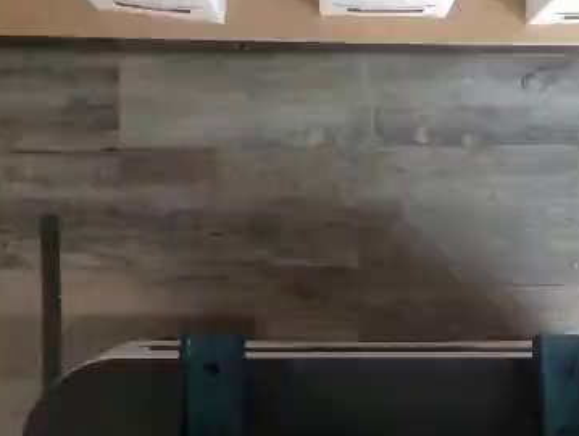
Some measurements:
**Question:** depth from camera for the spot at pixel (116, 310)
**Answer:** approximately 102 cm

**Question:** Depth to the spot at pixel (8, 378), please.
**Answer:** approximately 102 cm

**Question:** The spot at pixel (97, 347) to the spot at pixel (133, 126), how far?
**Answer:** approximately 23 cm

